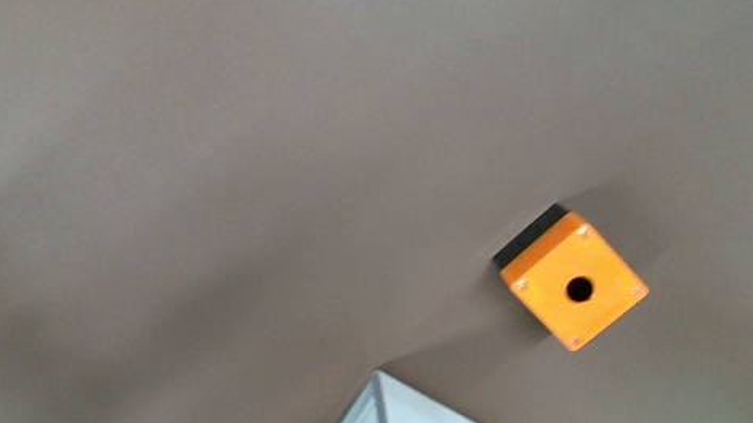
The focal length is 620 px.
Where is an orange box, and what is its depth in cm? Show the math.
Position in the image: (561, 268)
Edge pixels: (526, 229), (610, 322)
Span in the image = √((610 − 526)² + (322 − 229)²) = 125 px
Actual span ≈ 9.5 cm
Distance from the camera = focal length × actual span / span in the image = 620 × 9.5 / 125 = 47.1 cm
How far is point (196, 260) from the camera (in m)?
0.523
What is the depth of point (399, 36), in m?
0.467
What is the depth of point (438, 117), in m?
0.484
